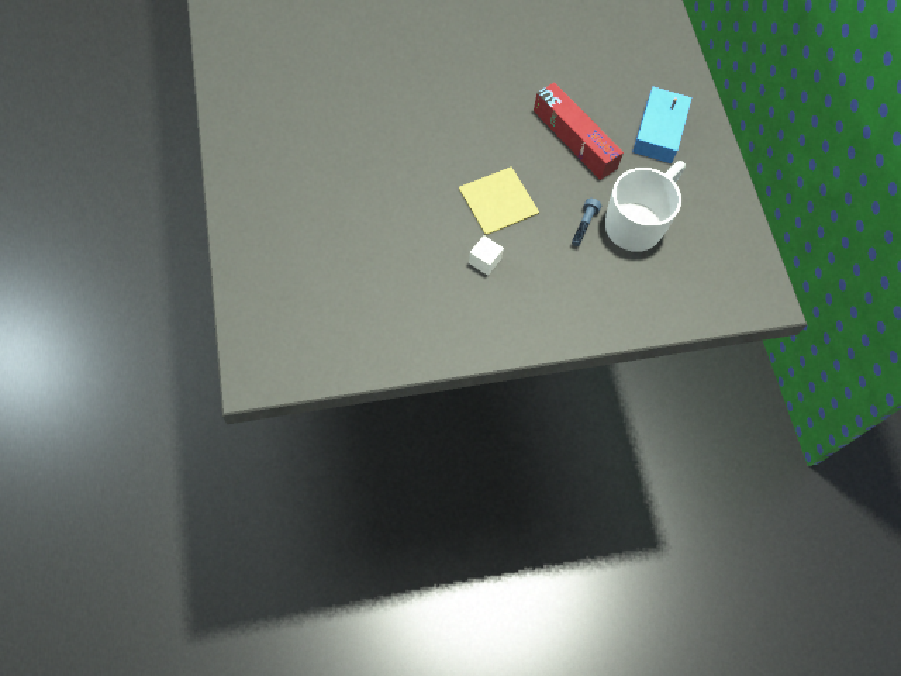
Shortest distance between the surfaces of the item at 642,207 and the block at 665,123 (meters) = 0.03
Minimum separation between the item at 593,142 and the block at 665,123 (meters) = 0.03
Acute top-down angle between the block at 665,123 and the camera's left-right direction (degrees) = 72
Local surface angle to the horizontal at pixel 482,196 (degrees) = 0
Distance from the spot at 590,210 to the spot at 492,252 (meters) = 0.13
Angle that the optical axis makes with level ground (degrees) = 65
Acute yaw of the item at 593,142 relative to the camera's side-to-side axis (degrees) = 53
